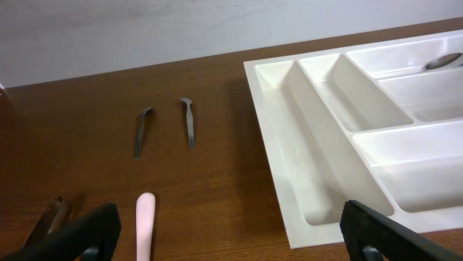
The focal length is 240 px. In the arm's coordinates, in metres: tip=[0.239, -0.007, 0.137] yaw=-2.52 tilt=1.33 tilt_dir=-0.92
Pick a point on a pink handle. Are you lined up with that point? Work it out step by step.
Pink handle: pixel (145, 201)
Where the gripper would land if it went straight down: below the image
Gap right in the image ≈ -0.117 m
Gap up in the image ≈ 0.105 m
Image right, in the arm's axes = (cos(yaw), sin(yaw)) = (cos(-2.52), sin(-2.52)) = (-0.813, -0.582)
Image up, in the arm's axes = (-sin(yaw), cos(yaw)) = (0.582, -0.813)
Move = gap right * image right + gap up * image up = -0.117 * (-0.813, -0.582) + 0.105 * (0.582, -0.813) = (0.156, -0.017) m
Goal = tip + move = (0.239, -0.007) + (0.156, -0.017) = (0.395, -0.024) m
Length of the move = sqrt(0.156^2 + (-0.017)^2) = 0.157 m
Lined up (within 0.02 m)? 0.157 >= 0.02, so no
